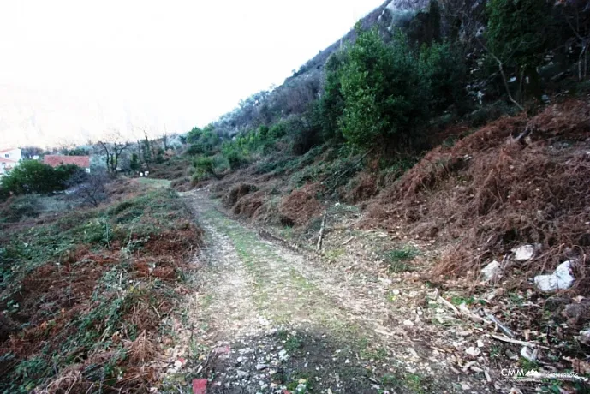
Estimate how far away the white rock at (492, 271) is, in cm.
371.5
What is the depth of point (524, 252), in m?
3.66
